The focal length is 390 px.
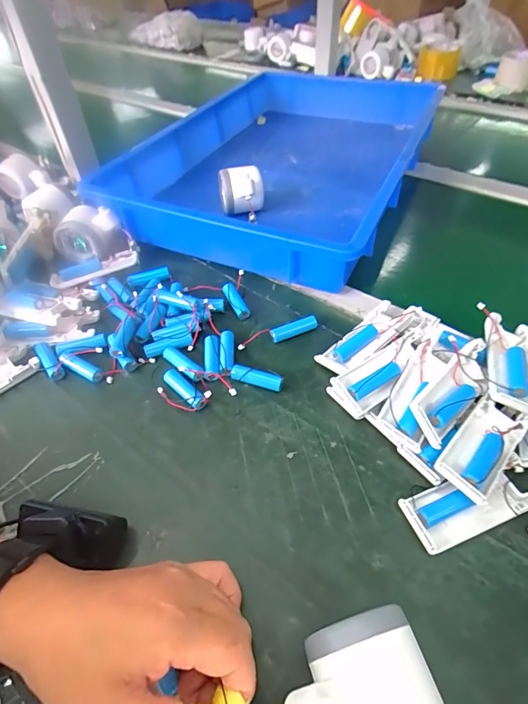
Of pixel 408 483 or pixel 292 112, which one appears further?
pixel 292 112

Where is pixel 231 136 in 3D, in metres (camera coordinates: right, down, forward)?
(-0.060, -0.398, 0.720)

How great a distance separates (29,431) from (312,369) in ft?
0.876

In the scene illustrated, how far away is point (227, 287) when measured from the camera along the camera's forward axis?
0.441 meters

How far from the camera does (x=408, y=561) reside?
27.0cm

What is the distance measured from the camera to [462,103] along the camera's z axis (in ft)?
2.728

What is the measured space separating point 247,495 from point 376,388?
0.140m

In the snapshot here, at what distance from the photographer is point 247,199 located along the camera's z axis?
1.647ft

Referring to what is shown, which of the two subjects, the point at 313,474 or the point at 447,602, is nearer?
the point at 447,602

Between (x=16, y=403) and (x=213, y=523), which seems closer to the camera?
(x=213, y=523)

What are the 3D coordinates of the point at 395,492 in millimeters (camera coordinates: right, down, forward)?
(102, 109, 301)

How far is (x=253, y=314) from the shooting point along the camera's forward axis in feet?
1.436

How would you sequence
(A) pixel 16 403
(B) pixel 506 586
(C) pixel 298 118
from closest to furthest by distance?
1. (B) pixel 506 586
2. (A) pixel 16 403
3. (C) pixel 298 118

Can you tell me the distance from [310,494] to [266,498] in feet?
0.112

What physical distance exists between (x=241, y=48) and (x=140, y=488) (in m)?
1.416

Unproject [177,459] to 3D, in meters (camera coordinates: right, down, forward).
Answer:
(-0.072, 0.090, 0.325)

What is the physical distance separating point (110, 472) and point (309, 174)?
0.528 meters

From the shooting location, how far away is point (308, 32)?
109.8 cm

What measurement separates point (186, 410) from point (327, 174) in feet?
1.494

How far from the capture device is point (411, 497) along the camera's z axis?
29.2cm

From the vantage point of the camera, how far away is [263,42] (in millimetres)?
1128

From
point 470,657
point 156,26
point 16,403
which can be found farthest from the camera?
point 156,26

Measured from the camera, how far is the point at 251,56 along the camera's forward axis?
108.5 cm
